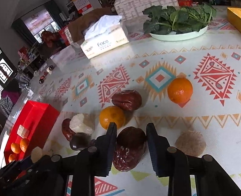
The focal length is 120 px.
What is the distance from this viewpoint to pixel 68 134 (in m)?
0.172

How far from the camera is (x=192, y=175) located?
9.0 cm

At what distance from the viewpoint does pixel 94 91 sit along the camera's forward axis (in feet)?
0.819

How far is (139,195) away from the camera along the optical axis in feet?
0.325

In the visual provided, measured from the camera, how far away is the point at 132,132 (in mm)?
117

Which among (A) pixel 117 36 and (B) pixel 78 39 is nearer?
(A) pixel 117 36

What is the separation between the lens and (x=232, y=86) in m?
0.116

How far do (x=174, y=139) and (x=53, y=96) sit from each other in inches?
13.58

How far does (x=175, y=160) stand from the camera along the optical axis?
0.207 ft

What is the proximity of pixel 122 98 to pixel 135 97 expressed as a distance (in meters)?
0.017

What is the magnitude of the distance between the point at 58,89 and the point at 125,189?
1.115 feet

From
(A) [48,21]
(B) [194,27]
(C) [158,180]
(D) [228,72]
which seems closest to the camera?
(C) [158,180]

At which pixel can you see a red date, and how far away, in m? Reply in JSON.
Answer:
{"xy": [130, 148], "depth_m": 0.108}

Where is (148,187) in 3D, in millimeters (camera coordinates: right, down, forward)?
(27, 94, 102)

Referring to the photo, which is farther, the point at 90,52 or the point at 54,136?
the point at 90,52

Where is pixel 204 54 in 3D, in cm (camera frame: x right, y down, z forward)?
(15.1, -7.8, 17.3)

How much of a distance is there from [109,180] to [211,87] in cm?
17.9

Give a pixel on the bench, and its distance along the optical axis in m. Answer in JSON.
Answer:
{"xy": [222, 136], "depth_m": 0.094}

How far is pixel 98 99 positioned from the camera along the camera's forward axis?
227 millimetres
